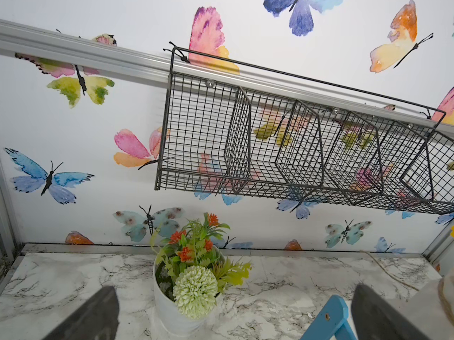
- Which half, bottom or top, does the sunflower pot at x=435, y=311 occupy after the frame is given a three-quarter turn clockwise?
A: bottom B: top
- B
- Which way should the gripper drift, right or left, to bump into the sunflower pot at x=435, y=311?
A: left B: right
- B
